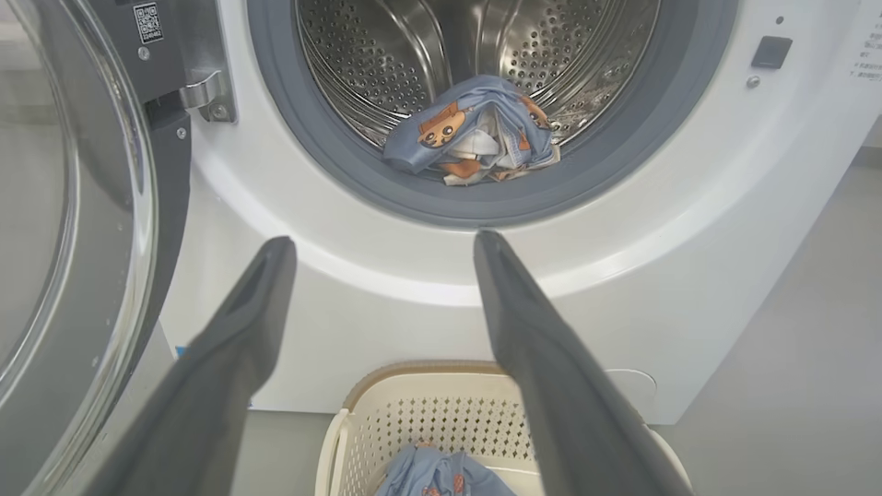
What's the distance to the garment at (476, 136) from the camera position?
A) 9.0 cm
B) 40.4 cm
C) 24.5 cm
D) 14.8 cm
B)
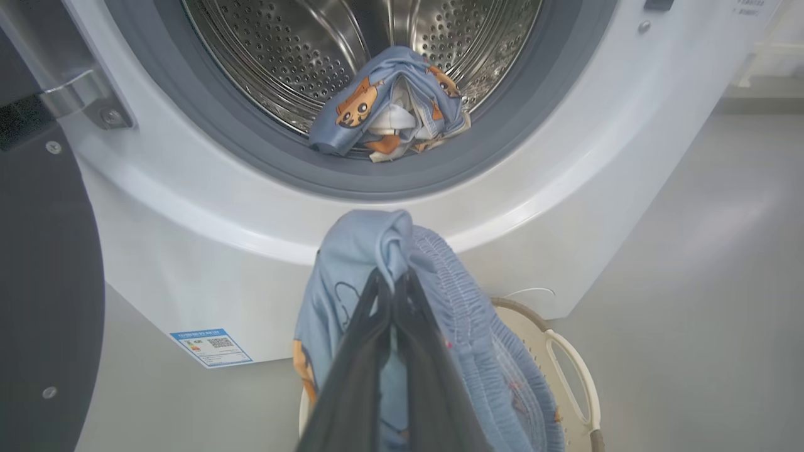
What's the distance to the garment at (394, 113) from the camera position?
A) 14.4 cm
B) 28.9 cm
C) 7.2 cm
B)
